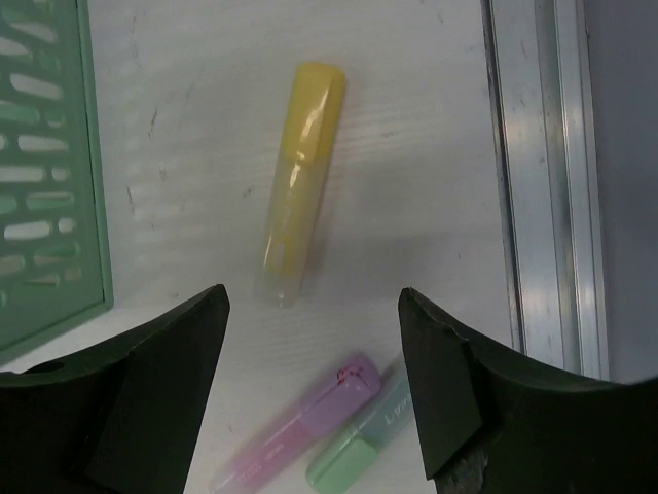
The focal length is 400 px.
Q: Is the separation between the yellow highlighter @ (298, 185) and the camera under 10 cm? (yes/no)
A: No.
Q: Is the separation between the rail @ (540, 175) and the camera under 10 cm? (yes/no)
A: No.
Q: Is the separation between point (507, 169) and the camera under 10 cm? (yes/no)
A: No.
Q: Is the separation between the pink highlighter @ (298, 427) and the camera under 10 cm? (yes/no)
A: No.
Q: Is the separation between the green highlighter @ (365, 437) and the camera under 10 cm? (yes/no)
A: No.
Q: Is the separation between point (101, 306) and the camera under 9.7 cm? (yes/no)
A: No.
